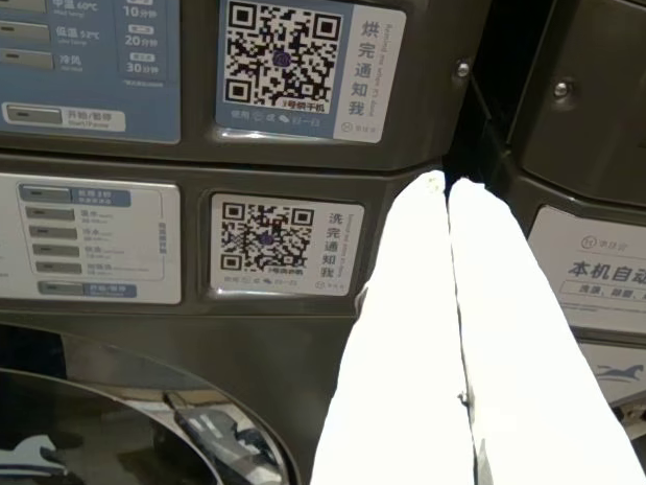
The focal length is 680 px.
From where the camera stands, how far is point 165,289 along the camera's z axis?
19.21 inches

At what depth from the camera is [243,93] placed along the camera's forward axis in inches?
15.65

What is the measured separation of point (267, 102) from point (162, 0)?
80 mm

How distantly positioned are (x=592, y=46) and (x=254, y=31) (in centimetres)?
19.8

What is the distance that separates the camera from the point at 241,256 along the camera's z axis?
0.480m

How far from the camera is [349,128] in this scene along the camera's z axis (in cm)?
41.5

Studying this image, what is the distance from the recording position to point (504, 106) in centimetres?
46.8

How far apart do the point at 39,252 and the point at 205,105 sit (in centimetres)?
15.5

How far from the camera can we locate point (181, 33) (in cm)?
36.9

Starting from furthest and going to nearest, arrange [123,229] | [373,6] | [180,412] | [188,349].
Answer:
[180,412] > [188,349] > [123,229] > [373,6]

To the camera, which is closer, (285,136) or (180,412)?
(285,136)

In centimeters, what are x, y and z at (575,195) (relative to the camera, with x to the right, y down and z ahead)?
(17.2, -3.2, 45.4)

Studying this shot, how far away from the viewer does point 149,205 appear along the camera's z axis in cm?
44.0

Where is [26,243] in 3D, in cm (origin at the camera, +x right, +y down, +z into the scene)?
(-18.8, 0.0, 45.3)

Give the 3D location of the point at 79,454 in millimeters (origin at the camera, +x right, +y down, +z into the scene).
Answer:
(-221, 193, 643)

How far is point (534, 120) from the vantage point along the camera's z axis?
44.3 centimetres

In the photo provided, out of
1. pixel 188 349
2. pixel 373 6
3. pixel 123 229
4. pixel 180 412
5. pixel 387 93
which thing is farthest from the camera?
pixel 180 412

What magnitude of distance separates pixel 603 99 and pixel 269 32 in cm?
20.5

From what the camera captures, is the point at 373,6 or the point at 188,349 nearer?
the point at 373,6

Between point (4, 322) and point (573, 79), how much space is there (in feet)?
1.375

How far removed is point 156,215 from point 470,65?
0.717 ft

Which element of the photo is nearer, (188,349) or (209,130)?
(209,130)

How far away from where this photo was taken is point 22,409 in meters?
0.601
